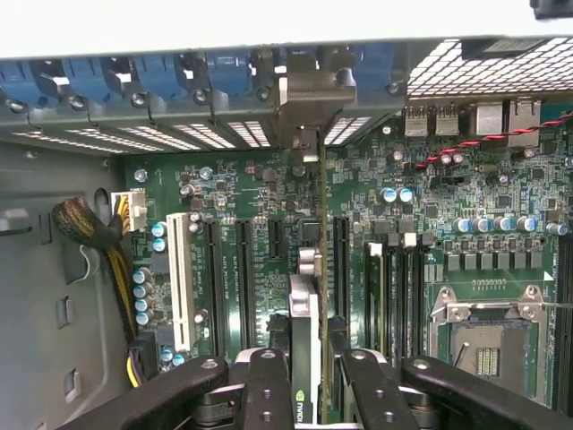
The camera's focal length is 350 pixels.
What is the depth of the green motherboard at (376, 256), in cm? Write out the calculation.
Physical size ~ 27.5 cm
Opposite edges: (132, 243), (556, 266)
Apparent size = sqrt((556 - 132)**2 + (266 - 243)**2) = 425 px
Distance = focal length * physical size / apparent size = 350 * 27.5 / 425 = 22.6 cm
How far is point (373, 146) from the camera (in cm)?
22.0
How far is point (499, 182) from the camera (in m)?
0.22
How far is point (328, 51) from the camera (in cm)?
10.2
